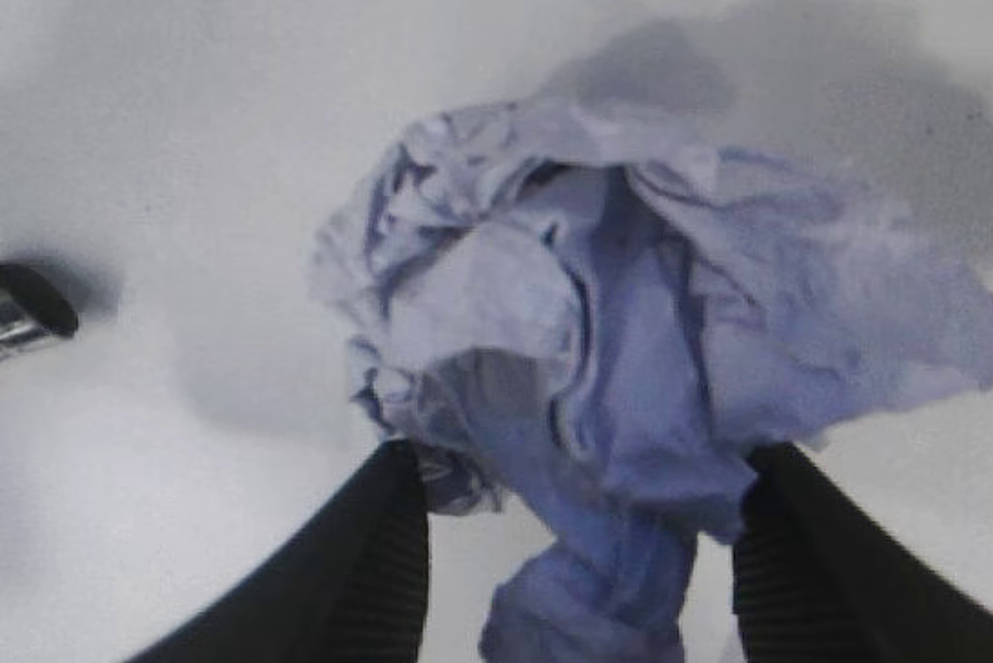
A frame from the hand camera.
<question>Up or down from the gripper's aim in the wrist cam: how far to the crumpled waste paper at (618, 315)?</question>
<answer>up: 31 mm</answer>
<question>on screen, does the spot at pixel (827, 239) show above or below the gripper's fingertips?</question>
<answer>above</answer>
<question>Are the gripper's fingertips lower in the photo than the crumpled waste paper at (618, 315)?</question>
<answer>yes</answer>
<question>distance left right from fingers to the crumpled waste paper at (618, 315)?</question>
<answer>right: 4 mm</answer>
